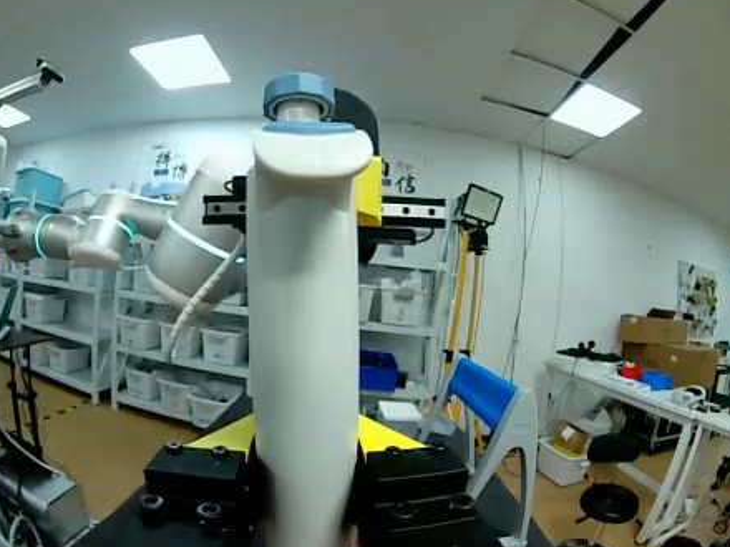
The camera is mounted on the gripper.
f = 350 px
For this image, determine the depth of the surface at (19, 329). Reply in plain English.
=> Roughly 2.05 meters from the viewpoint.
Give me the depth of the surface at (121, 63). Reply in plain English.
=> Close to 1.75 meters.
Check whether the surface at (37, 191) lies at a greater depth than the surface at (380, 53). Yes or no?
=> Yes
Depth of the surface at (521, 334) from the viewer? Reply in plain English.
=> Looks like 2.79 meters.
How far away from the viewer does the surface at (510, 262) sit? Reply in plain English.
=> About 2.81 meters.
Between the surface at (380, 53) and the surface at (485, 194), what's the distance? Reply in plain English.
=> Looks like 1.10 meters.
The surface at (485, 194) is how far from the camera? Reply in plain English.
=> Estimated at 1.98 meters.
